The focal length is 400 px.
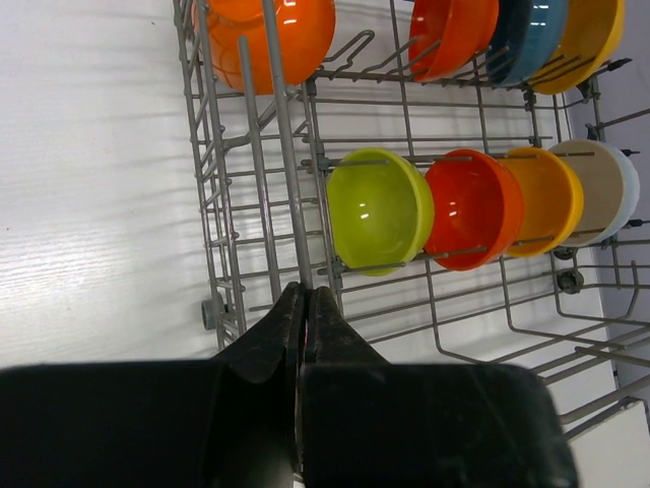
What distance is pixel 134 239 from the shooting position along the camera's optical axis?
0.334m

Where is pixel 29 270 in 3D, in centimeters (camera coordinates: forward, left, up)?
(30.3, 22.9, -1.6)

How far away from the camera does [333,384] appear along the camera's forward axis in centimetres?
3.3

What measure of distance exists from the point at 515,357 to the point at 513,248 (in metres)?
0.165

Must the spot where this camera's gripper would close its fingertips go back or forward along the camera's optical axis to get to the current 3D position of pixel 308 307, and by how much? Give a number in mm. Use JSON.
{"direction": "back", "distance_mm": 28}

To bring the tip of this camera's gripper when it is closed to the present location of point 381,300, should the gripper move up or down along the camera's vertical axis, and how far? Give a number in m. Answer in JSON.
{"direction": "down", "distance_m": 0.037}

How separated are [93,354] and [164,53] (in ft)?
0.872

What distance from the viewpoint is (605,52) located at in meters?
0.394

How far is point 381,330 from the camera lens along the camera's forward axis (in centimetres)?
42.0

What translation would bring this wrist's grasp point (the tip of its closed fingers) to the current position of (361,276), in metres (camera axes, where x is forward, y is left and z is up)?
(0.255, -0.040, -0.010)

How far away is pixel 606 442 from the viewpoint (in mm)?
555

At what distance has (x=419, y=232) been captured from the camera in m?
0.309

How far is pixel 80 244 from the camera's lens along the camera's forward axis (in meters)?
0.318

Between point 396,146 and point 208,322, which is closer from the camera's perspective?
point 208,322

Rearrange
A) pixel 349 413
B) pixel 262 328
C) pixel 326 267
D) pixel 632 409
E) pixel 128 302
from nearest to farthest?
pixel 349 413 < pixel 262 328 < pixel 128 302 < pixel 326 267 < pixel 632 409

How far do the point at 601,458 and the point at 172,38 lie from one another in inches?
29.00

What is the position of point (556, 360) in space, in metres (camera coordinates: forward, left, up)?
(0.513, -0.297, -0.144)

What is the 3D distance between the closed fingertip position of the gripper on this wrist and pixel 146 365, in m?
0.115

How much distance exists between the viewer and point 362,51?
0.417m

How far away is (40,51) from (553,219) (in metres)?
0.465

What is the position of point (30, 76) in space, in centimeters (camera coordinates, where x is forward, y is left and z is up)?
(31.1, 23.5, 13.7)

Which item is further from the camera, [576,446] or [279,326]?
[576,446]

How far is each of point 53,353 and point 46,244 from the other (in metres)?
0.085

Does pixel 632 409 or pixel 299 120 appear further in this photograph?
pixel 632 409

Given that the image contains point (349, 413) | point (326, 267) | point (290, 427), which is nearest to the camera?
point (349, 413)

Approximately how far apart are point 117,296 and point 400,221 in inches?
9.61

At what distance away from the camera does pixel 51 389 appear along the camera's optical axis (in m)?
0.033
